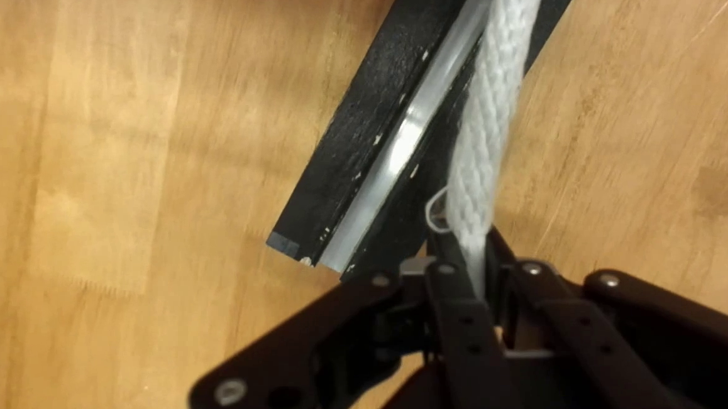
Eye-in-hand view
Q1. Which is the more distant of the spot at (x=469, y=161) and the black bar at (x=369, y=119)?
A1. The farther one is the black bar at (x=369, y=119).

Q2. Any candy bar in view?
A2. no

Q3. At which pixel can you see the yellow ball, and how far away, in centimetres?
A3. No yellow ball in view, so I can't say.

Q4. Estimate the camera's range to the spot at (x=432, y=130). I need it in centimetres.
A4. Roughly 21.5 centimeters.

